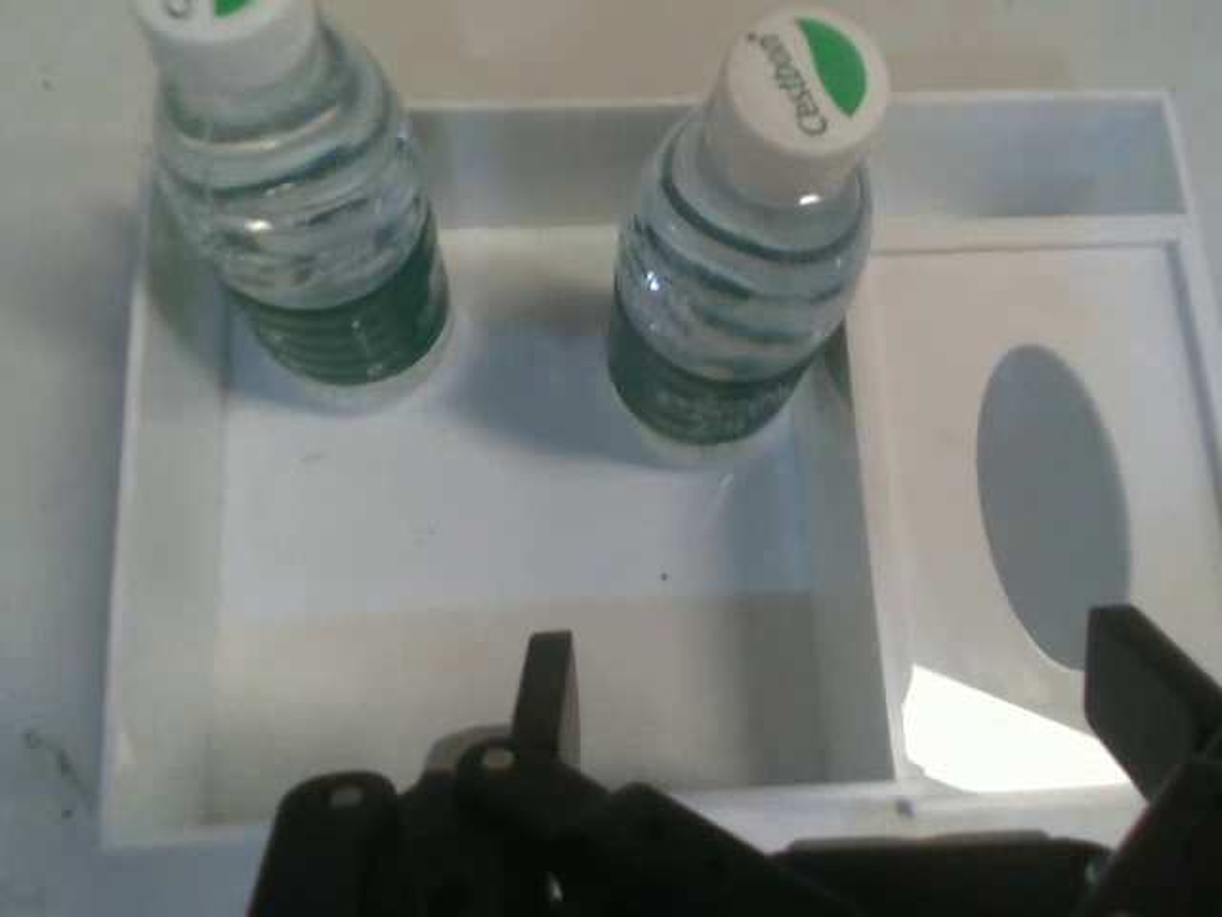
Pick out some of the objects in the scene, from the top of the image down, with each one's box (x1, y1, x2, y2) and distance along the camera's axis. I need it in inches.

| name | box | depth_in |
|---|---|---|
| clear plastic water bottle | [136, 0, 449, 407] | 9.6 |
| clear plastic water bottle | [609, 10, 888, 447] | 9.7 |
| white plastic tray | [103, 94, 1222, 846] | 12.3 |

